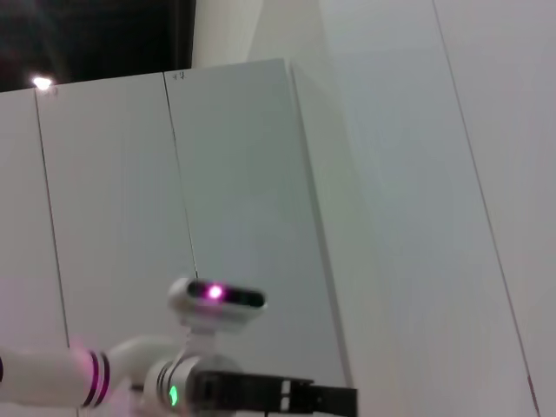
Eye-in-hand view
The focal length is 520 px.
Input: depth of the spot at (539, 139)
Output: I'd say 60.4cm.
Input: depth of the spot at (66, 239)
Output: I'd say 142.8cm.
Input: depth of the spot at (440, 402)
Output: I'd say 94.2cm.
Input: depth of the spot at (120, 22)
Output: I'd say 355.7cm.
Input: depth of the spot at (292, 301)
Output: I'd say 145.9cm.
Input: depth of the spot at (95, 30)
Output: I'd say 358.8cm.
